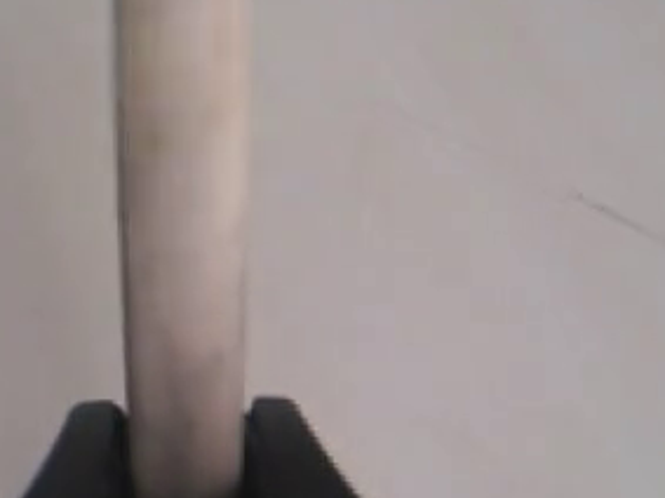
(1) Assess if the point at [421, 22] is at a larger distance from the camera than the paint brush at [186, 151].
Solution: yes
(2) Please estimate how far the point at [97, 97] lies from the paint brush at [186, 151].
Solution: Around 38cm.
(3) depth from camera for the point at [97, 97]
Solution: It's about 45cm away.
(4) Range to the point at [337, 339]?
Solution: I'd estimate 38cm.
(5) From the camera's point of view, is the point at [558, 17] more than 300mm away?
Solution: yes
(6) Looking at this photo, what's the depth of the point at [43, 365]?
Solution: Estimated at 36cm.
